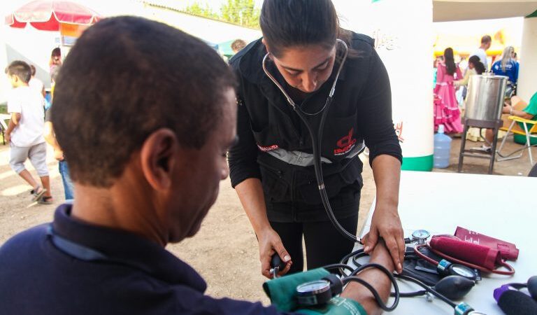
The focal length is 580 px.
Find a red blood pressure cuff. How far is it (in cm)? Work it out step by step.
Pixel: (466, 251)
Opposite edges: (431, 241), (500, 261)
Size in the image = √((500 − 431)² + (261 − 241)²) = 72 px
True size ≈ 19.1 cm
Depth = focal length × true size ÷ size in the image = 580 × 19.1 ÷ 72 = 153.9 cm
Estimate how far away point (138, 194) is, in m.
1.00
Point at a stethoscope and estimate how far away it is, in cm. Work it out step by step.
Pixel: (318, 138)
Opposite edges: (269, 53), (345, 236)
Size in the image = √((345 − 269)² + (236 − 53)²) = 198 px
True size ≈ 57.3 cm
Depth = focal length × true size ÷ size in the image = 580 × 57.3 ÷ 198 = 167.8 cm
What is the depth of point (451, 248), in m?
1.56
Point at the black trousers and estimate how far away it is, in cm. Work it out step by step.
Pixel: (316, 241)
Opposite edges: (283, 244), (355, 234)
Size in the image = √((355 − 283)² + (244 − 234)²) = 73 px
True size ≈ 23.7 cm
Depth = focal length × true size ÷ size in the image = 580 × 23.7 ÷ 73 = 188.3 cm
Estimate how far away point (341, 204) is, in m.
1.85
